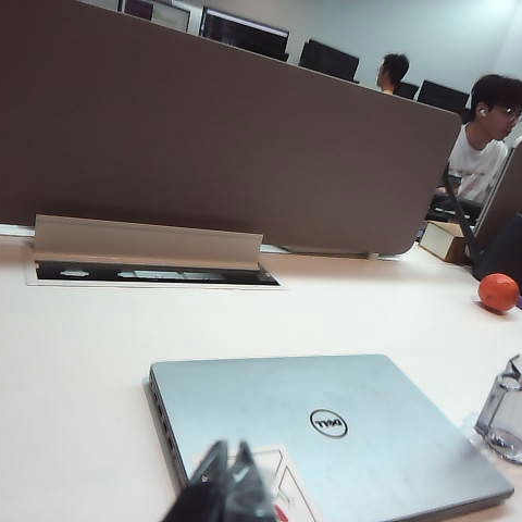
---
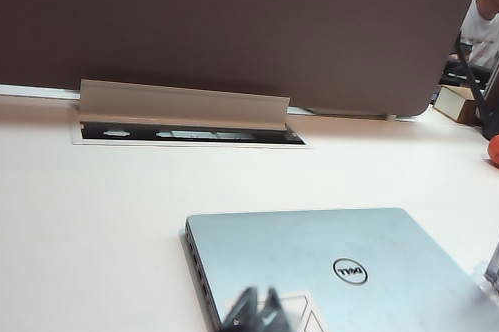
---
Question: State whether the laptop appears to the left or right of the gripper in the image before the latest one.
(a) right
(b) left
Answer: a

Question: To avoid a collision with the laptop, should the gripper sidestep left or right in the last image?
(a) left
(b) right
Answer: a

